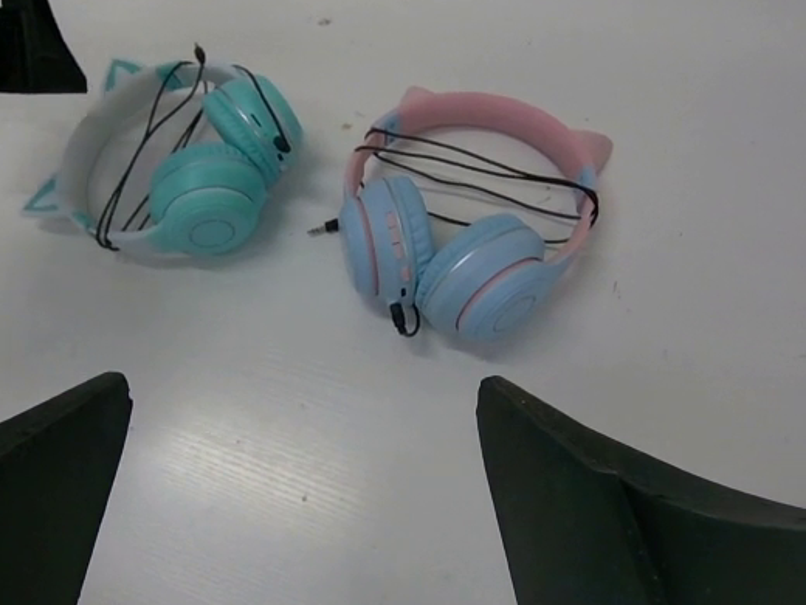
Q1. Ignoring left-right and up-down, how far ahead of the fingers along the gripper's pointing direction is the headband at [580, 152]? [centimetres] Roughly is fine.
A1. It's 29 centimetres.

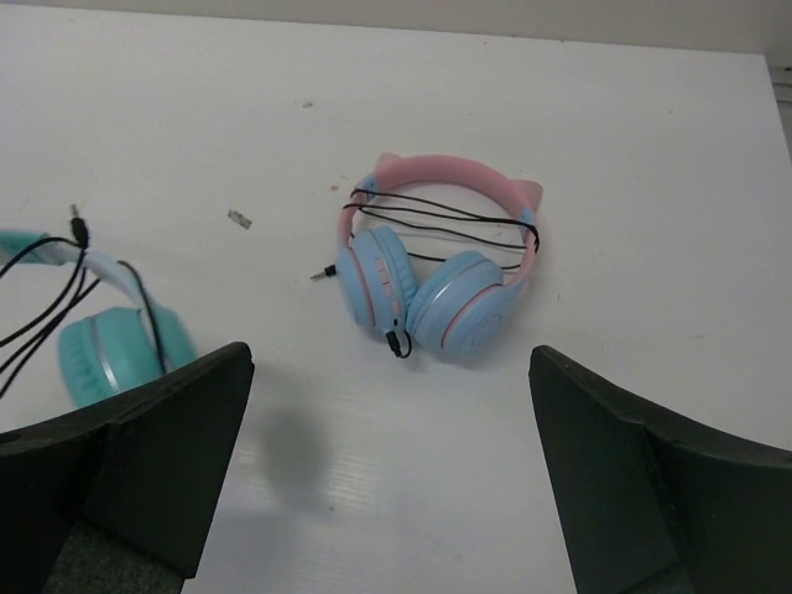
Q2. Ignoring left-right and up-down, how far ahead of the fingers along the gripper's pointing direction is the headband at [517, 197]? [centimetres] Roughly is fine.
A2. It's 28 centimetres.

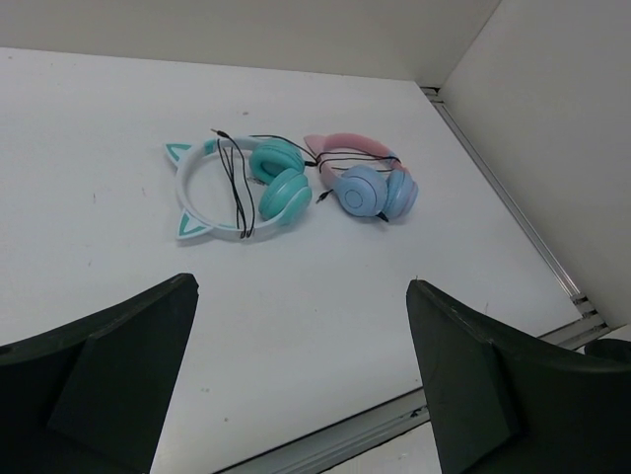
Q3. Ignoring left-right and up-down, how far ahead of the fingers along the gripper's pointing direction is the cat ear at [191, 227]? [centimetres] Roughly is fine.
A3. It's 27 centimetres.

